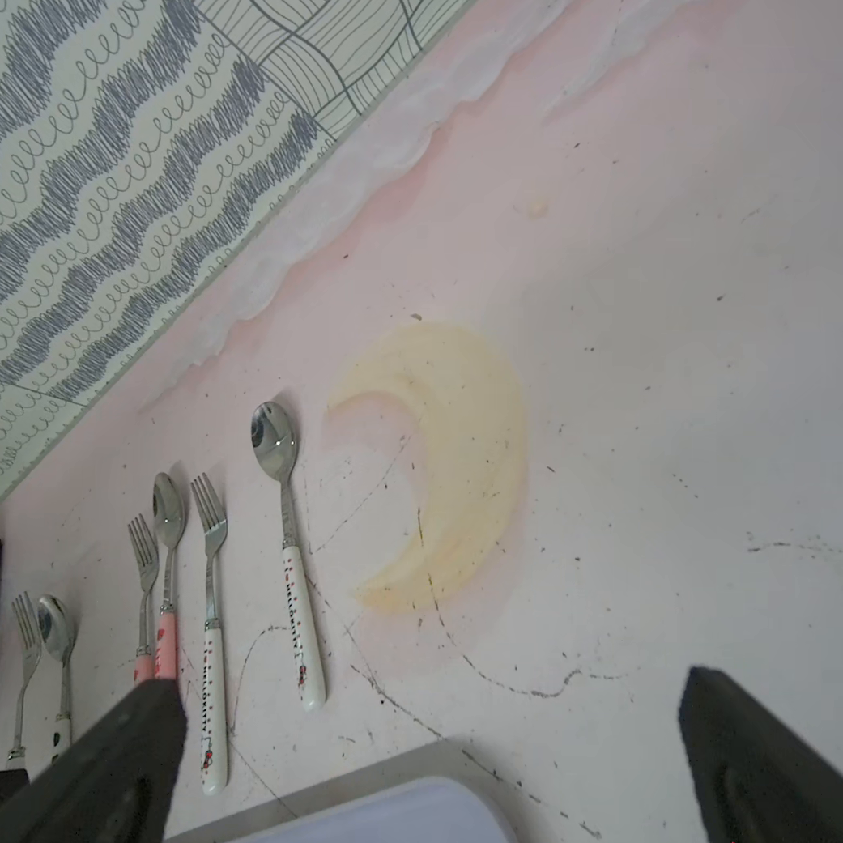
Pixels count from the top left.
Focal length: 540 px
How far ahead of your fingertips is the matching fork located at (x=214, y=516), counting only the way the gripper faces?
About 25 cm
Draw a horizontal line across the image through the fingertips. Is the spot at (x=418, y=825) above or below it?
Below
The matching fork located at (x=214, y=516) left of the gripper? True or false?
True
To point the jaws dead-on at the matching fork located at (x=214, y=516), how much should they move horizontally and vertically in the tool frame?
15 cm left and 16 cm down
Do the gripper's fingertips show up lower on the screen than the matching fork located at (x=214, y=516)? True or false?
True
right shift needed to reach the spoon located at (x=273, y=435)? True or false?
False
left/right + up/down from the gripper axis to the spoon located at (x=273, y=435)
10 cm left and 9 cm down
